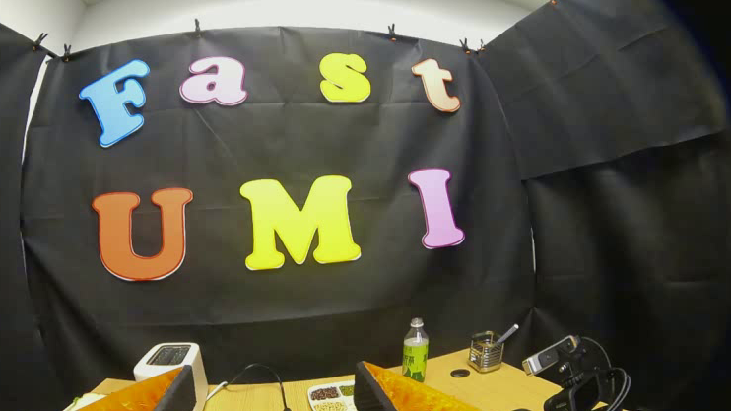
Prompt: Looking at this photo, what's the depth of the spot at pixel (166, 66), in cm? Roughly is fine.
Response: 88 centimetres

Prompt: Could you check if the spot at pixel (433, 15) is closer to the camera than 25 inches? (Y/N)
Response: N

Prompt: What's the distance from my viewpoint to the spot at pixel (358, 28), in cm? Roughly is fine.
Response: 125 centimetres

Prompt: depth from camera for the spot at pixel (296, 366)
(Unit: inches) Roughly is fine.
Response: 32 inches

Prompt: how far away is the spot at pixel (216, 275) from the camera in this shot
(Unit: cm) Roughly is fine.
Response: 79 centimetres

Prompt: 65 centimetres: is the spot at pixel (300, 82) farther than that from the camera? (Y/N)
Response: Y

